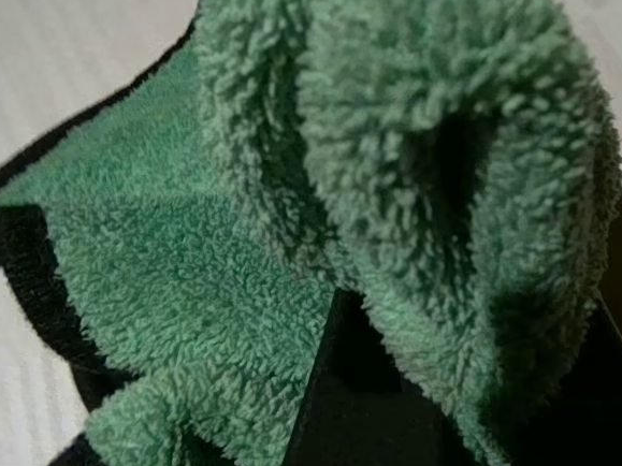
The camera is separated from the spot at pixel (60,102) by 20.1 cm.
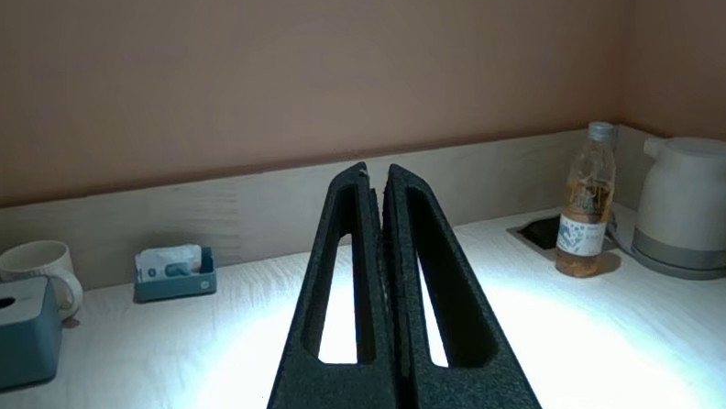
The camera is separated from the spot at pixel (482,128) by 107.7 cm.
